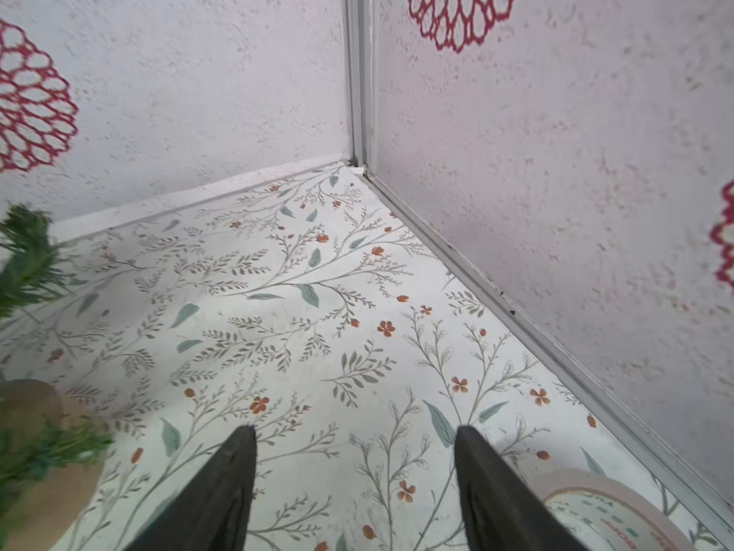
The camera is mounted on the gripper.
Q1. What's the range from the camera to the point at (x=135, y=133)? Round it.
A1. 41 cm

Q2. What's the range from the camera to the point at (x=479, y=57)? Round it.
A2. 30 cm

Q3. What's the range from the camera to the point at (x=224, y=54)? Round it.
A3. 41 cm

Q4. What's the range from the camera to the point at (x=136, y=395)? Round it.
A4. 26 cm

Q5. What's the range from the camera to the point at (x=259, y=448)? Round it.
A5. 23 cm

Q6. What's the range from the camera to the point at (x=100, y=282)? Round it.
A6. 35 cm

